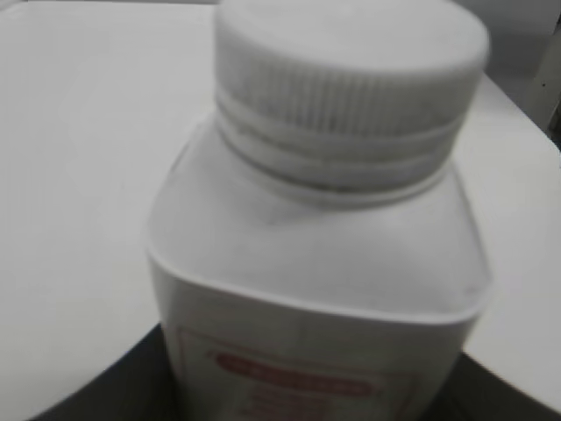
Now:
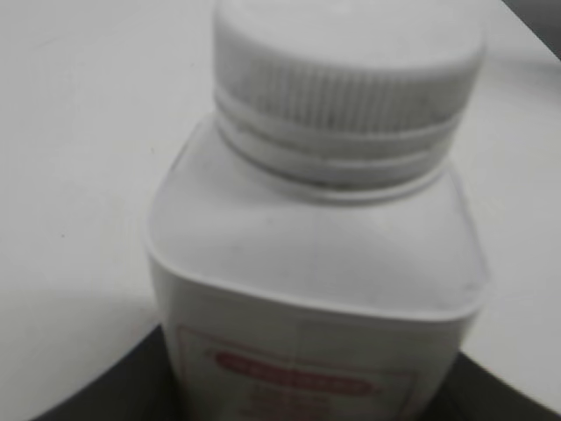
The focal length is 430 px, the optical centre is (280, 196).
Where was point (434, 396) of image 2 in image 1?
on the gripper
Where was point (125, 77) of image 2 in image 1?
[90, 127]
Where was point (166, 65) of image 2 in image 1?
[125, 111]
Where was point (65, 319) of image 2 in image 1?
[63, 343]
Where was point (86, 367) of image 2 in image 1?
[85, 378]
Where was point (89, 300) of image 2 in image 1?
[81, 325]
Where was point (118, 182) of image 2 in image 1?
[94, 223]
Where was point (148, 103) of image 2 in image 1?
[113, 148]
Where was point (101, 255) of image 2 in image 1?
[86, 287]
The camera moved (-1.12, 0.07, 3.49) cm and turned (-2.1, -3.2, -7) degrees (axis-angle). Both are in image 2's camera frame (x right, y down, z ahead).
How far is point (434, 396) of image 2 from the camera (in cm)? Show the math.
Same point in image 1: it moves with the camera, so can't triangulate
Depth ≈ 7.3 cm
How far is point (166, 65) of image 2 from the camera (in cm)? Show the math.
Same point in image 1: (125, 111)
Lens distortion: small
Without the rotation = (125, 111) rotated by (2.1, 3.2, 7) degrees = (163, 79)
Disparity in y = 79 - 65 = 14 px
Pixels from centre = 79 - 196 = -117 px
Depth = (focal length * move down - pixels from centre * move ahead) / disparity = (430 * 0.07 - (-117) * 3.49) / 14 = (30.1 - (-408.33)) / 14 = 438.43 / 14 = 31.3 cm
